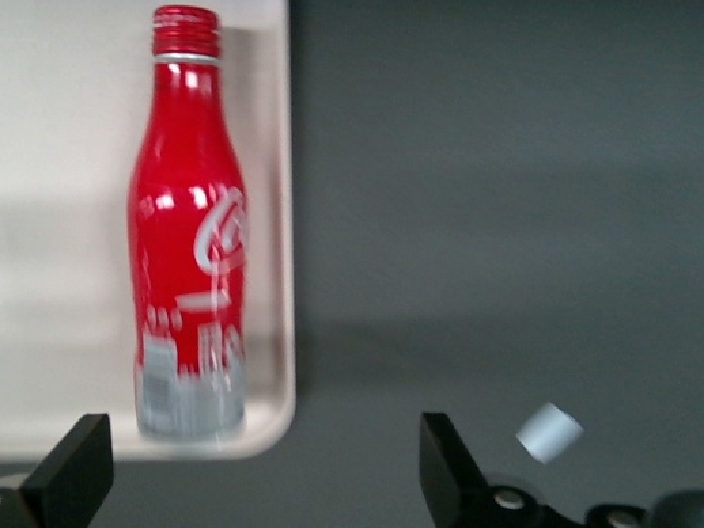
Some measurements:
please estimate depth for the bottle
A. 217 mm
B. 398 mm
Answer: A.
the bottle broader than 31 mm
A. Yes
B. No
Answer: A.
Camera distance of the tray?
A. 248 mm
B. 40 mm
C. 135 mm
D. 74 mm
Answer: A.
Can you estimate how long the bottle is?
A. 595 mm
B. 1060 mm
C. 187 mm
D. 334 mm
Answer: C.
